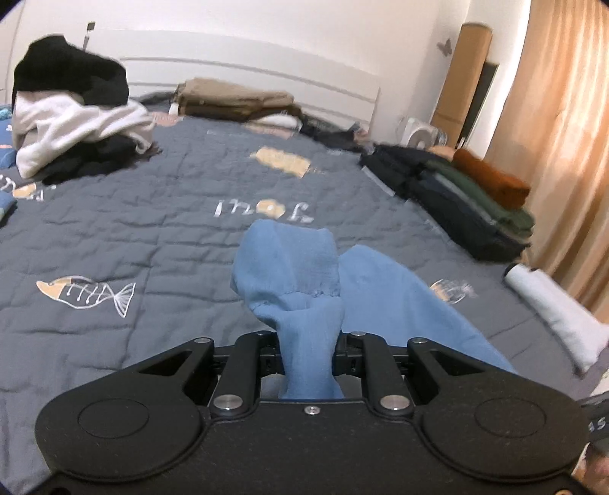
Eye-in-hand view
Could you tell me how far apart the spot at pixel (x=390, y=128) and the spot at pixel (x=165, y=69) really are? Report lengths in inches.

approx. 65.0 in

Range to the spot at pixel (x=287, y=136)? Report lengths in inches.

approx. 50.2 in

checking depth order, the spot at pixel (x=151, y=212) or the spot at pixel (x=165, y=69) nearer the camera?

the spot at pixel (x=151, y=212)

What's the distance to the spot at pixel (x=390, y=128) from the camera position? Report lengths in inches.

approx. 78.7 in

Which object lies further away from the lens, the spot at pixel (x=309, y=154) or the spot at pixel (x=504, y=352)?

the spot at pixel (x=309, y=154)

